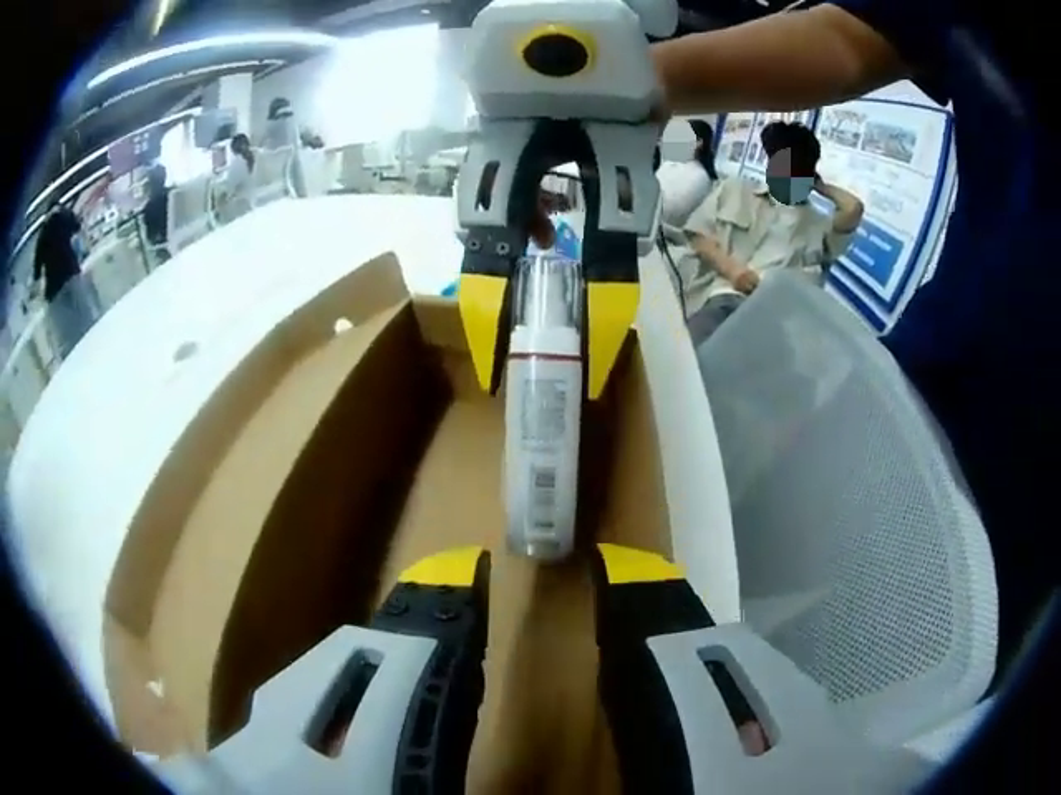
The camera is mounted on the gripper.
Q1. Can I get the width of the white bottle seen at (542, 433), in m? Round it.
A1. 0.03 meters

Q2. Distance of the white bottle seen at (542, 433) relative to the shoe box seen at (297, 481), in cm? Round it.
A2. 11 centimeters

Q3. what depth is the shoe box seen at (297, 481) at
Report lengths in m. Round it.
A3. 0.12 meters

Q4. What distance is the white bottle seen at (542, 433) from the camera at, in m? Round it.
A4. 0.13 meters

